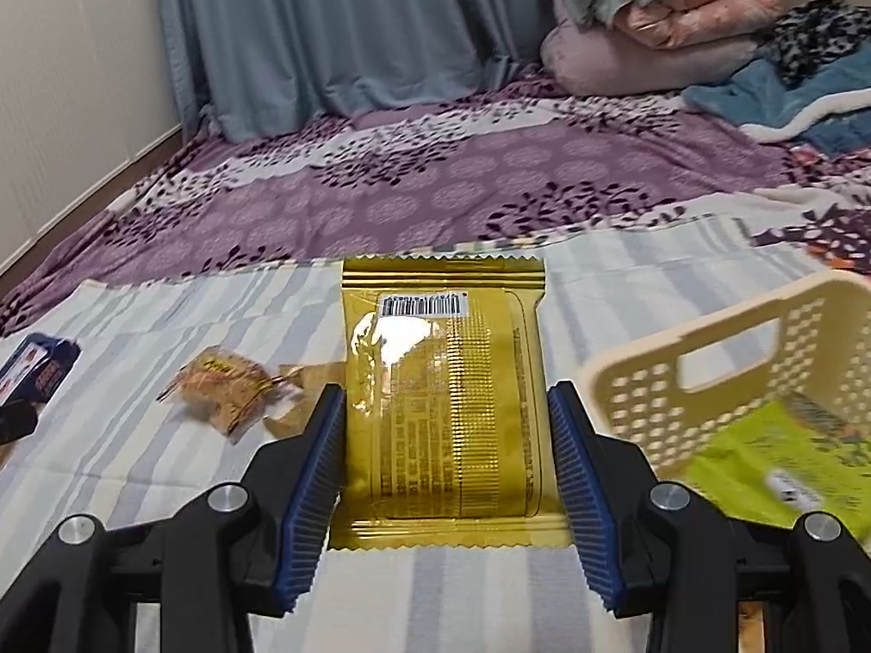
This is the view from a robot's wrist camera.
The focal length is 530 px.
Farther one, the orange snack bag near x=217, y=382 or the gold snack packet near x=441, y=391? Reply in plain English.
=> Out of the orange snack bag near x=217, y=382 and the gold snack packet near x=441, y=391, the one further from the camera is the orange snack bag.
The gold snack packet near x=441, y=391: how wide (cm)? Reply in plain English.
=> The gold snack packet near x=441, y=391 is roughly 4.3 centimeters across.
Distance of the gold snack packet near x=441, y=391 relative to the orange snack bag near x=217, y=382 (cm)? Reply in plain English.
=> The segment joining the orange snack bag near x=217, y=382 and the gold snack packet near x=441, y=391 has a length of 34.6 centimeters.
